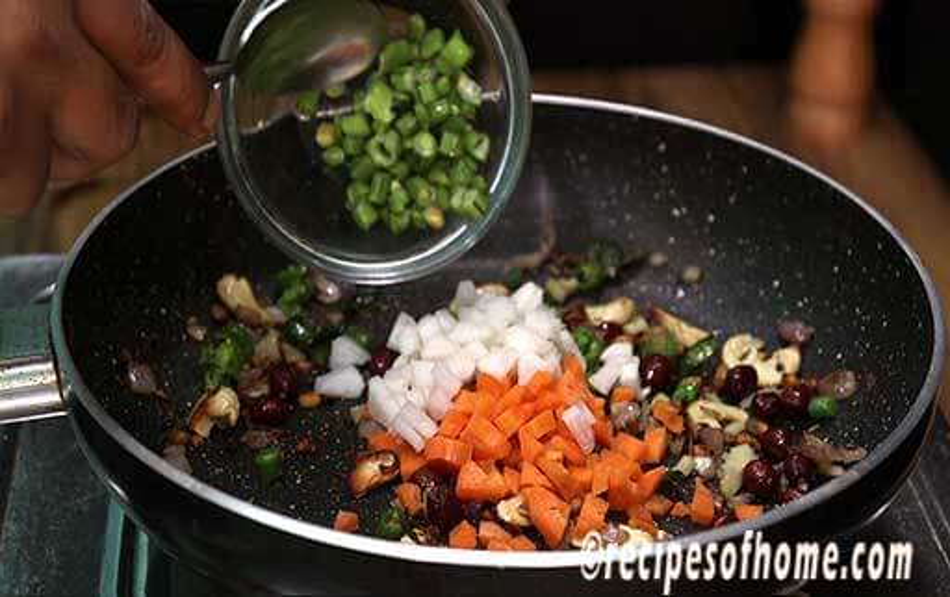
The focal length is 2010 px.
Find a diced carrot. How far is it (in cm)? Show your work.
Position in the image: (548, 514)
Edge pixels: (533, 486), (559, 546)
Size in pixels = sqrt((559 - 533)^2 + (546 - 486)^2) = 65 px
Actual size: about 1.9 cm
Distance from the camera = focal length * actual size / size in pixels = 2010 * 1.9 / 65 = 58.8 cm
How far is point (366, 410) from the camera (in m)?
0.639
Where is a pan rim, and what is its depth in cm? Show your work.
Position in the image: (481, 555)
Edge pixels: (102, 421), (941, 355)
Size in pixels = sqrt((941 - 102)^2 + (421 - 355)^2) = 842 px
Actual size: about 21.4 cm
Distance from the camera = focal length * actual size / size in pixels = 2010 * 21.4 / 842 = 51.1 cm
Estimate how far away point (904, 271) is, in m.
0.617
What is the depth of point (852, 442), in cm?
62.0
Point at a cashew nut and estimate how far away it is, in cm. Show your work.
Position in the image: (761, 360)
Edge pixels: (722, 347), (798, 368)
Size in pixels = sqrt((798 - 722)^2 + (368 - 347)^2) = 79 px
Actual size: about 2.6 cm
Distance from the camera = focal length * actual size / size in pixels = 2010 * 2.6 / 79 = 66.2 cm
